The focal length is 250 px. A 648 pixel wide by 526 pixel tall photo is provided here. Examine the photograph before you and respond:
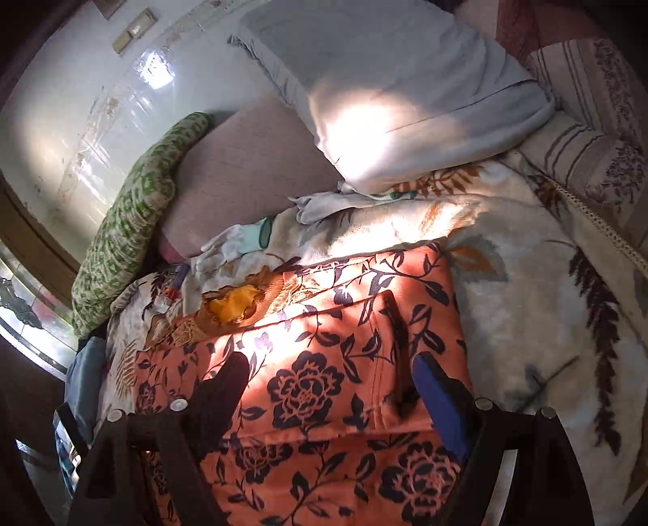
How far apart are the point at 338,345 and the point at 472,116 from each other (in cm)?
30.1

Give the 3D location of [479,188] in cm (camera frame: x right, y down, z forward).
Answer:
(19.1, -12.3, 25.8)

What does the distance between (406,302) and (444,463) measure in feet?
0.46

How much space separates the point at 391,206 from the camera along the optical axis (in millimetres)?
316

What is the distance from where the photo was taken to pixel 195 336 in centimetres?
33.3

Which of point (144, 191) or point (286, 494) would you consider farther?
point (144, 191)

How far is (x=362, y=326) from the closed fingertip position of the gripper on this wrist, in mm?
102

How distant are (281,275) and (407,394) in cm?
21.3

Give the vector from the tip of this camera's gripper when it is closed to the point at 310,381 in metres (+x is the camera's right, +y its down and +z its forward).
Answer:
(-0.018, 0.053, 0.089)

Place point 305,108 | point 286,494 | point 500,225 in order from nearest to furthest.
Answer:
1. point 286,494
2. point 500,225
3. point 305,108

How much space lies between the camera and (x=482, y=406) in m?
0.07

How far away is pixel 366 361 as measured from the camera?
208 millimetres

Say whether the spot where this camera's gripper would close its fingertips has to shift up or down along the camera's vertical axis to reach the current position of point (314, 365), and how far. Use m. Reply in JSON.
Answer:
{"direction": "down", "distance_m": 0.038}

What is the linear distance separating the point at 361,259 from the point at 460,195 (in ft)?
0.51

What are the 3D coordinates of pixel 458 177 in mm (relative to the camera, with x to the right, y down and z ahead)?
(170, -141, 273)

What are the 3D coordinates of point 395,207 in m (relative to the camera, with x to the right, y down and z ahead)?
(0.088, -0.102, 0.310)

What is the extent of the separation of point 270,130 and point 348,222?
22.9 cm

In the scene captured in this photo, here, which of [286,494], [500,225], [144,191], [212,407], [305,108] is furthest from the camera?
[144,191]

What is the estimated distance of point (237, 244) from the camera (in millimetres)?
412

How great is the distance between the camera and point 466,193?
26.9 cm

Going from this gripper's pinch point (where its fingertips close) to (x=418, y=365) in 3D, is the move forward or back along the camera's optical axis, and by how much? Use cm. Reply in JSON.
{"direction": "back", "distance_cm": 2.6}

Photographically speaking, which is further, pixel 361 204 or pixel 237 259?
pixel 237 259

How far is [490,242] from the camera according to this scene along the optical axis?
220 mm

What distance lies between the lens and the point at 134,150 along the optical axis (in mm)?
566

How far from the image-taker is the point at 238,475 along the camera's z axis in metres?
0.19

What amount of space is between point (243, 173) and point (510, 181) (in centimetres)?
43.0

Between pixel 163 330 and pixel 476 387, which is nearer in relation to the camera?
pixel 476 387
